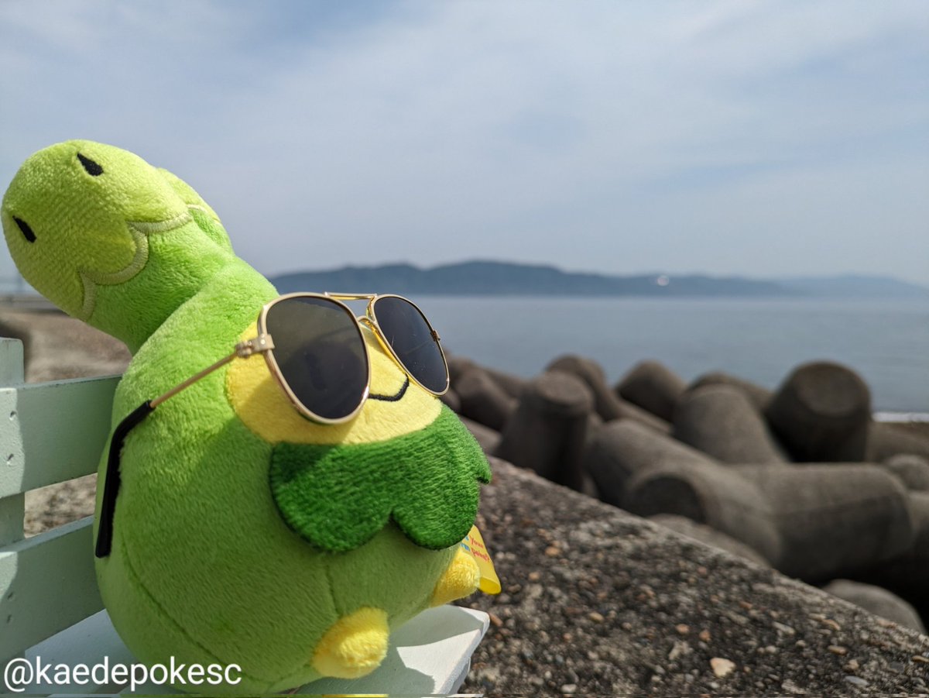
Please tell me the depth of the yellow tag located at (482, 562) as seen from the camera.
0.274 metres.
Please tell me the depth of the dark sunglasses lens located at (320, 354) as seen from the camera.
0.213 metres.
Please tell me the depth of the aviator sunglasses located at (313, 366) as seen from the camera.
0.211 metres.
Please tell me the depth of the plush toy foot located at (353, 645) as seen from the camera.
0.209 metres.
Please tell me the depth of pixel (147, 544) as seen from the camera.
0.207 metres.
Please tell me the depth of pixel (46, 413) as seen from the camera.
0.240 metres.
